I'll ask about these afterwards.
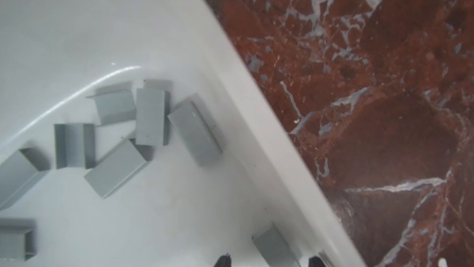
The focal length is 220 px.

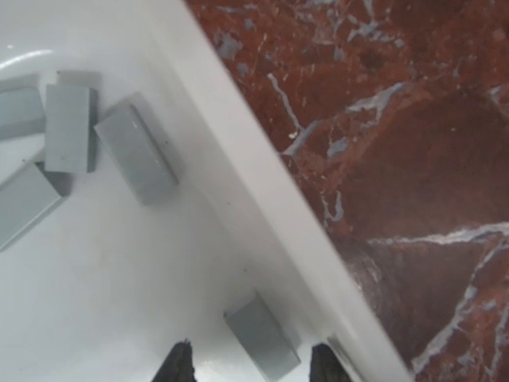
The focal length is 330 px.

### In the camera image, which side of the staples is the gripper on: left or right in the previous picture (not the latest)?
right

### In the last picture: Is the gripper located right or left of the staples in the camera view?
right

